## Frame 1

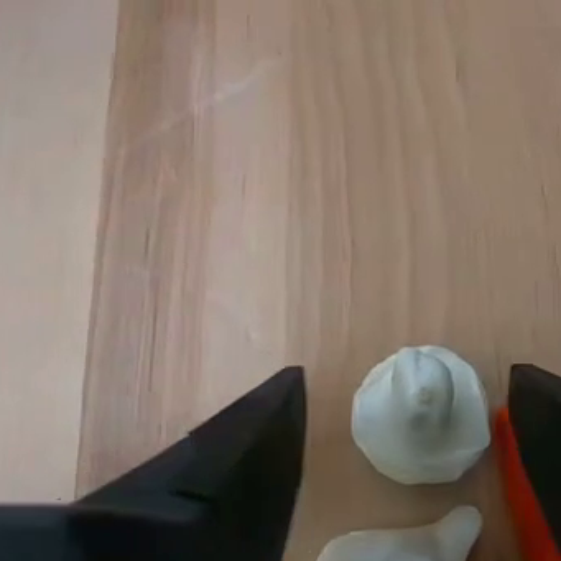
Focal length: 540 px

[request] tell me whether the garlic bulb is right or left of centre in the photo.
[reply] right
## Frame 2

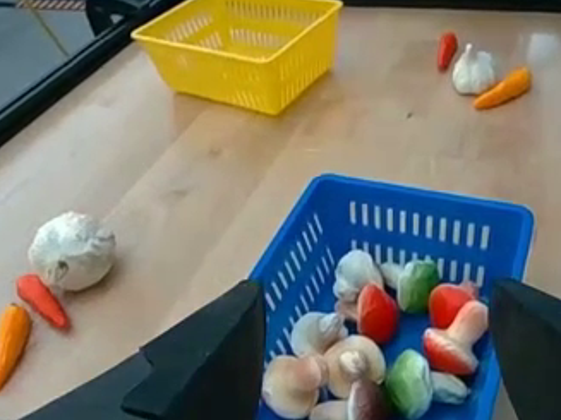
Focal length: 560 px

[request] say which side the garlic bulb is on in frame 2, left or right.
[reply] left
